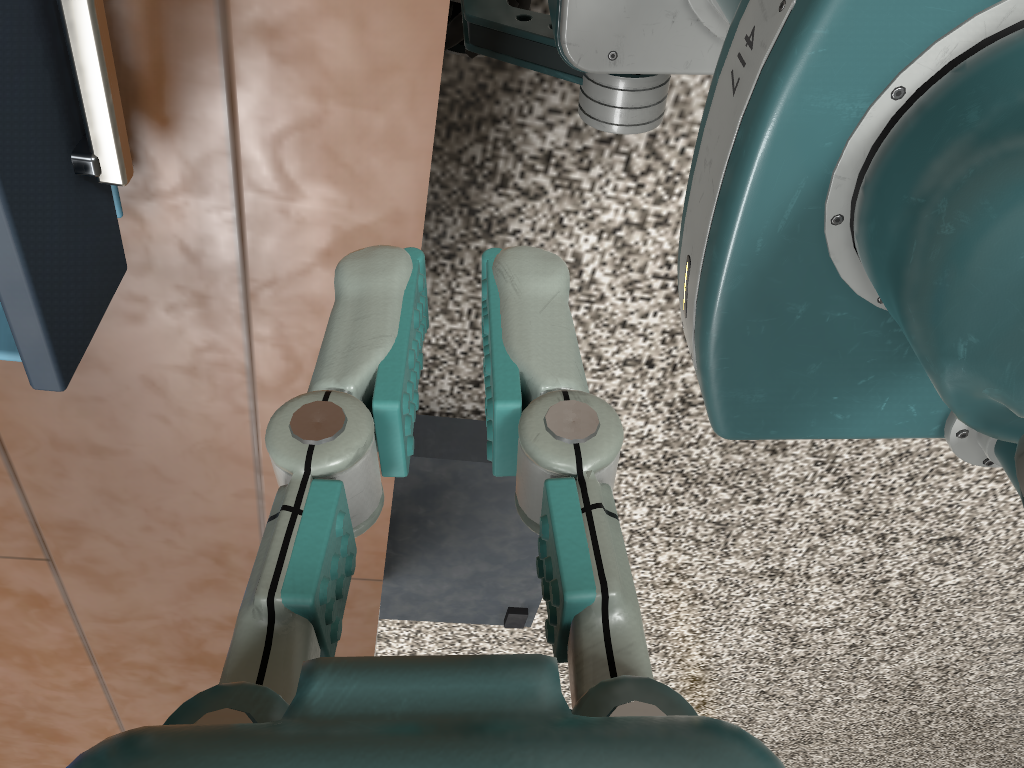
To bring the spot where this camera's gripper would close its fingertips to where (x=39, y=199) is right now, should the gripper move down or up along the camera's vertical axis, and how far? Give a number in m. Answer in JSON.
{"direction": "up", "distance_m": 0.045}

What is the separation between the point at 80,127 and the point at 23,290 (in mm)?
58

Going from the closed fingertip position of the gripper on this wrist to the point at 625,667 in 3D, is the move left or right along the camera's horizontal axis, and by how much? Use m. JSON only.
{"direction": "right", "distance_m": 0.020}

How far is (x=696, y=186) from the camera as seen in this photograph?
1.323ft

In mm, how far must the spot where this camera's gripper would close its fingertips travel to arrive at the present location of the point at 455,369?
1466

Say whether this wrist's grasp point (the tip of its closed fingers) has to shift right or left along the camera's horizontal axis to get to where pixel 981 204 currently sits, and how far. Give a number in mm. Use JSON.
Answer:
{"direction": "right", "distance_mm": 173}

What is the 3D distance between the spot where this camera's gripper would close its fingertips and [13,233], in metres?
0.16

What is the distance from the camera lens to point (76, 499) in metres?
0.48

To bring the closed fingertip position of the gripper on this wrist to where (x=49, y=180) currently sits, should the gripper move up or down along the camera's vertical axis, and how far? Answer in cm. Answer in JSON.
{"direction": "up", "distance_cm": 5.2}

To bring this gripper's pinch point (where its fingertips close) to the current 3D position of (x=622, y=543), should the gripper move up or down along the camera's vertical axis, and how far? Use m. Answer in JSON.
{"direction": "down", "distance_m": 0.026}

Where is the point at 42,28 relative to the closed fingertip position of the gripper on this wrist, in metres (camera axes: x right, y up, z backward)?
(-0.121, 0.090, -0.099)

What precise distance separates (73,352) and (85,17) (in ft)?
0.34

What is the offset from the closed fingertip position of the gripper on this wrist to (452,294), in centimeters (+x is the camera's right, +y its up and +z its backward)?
(-10.0, 15.6, -132.7)

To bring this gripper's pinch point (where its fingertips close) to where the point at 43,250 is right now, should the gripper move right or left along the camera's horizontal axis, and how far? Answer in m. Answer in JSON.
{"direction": "left", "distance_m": 0.129}

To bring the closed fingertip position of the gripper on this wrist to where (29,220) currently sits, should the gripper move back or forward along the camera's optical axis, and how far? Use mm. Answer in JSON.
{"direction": "forward", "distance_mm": 102}

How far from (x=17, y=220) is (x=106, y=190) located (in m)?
0.07

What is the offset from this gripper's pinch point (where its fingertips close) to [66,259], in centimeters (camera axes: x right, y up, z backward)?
(-13.1, 3.1, -12.9)

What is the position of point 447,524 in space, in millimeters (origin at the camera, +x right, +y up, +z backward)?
(-138, -300, -1685)

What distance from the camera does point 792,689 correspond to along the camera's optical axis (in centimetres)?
272.8

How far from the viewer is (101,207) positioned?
273 mm
